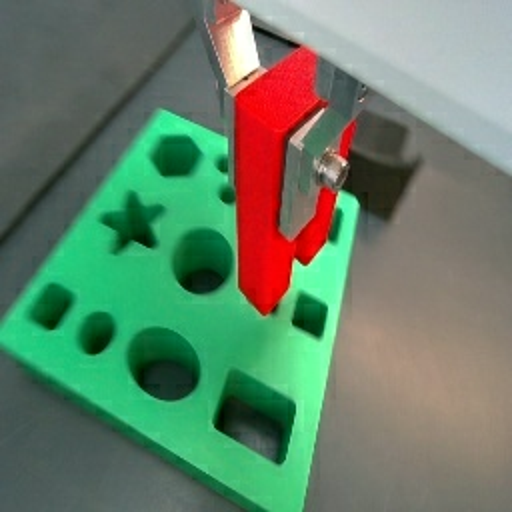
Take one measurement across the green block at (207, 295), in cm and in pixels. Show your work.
True span ~ 22.8 cm
Edge pixels: (81, 214), (327, 372)
Span in pixels = sqrt((327 - 81)**2 + (372 - 214)**2) = 292 px
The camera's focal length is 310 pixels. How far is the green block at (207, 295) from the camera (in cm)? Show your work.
Depth = focal length * true span / span in pixels = 310 * 22.8 / 292 = 24.2 cm
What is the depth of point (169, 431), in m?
0.204
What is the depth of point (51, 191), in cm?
34.3
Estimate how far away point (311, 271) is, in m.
0.274
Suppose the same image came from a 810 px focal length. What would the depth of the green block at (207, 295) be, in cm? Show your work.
Depth = focal length * true span / span in pixels = 810 * 22.8 / 292 = 63.2 cm
